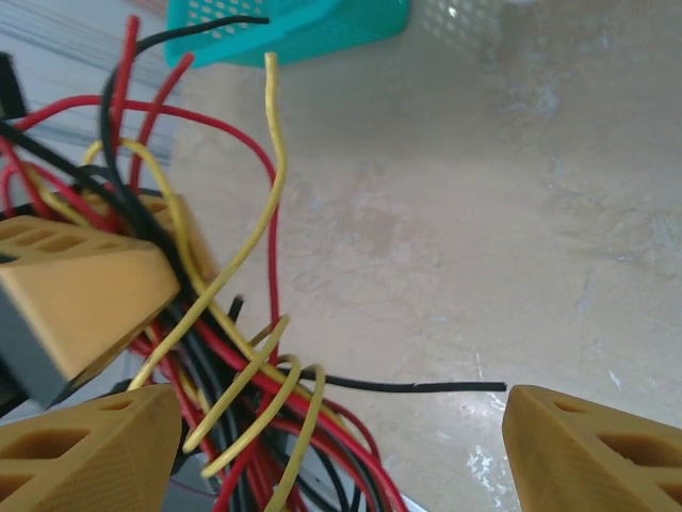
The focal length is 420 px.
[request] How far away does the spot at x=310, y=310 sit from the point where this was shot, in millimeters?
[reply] It's 412 mm away.
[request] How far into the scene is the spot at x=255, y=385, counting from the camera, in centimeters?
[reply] The camera is 12.8 cm from the spot at x=255, y=385.
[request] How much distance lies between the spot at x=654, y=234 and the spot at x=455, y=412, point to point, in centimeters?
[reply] Straight line: 17.1 cm.
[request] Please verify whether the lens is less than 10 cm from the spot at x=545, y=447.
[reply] yes
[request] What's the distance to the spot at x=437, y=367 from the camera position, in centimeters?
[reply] Somewhere near 31.5 cm.
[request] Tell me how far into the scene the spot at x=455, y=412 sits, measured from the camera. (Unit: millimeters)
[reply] It's about 303 mm away.
